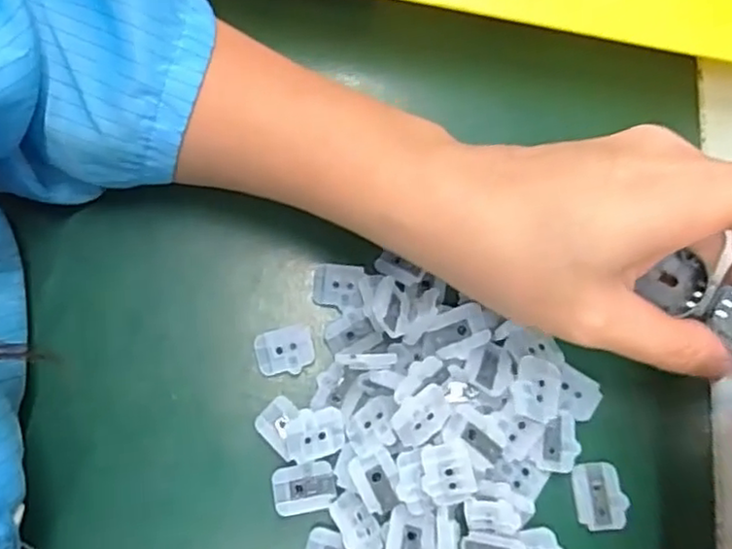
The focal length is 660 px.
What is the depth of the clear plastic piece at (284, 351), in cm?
24.7
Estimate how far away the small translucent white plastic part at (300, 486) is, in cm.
22.9
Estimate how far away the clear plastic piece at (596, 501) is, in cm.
23.3
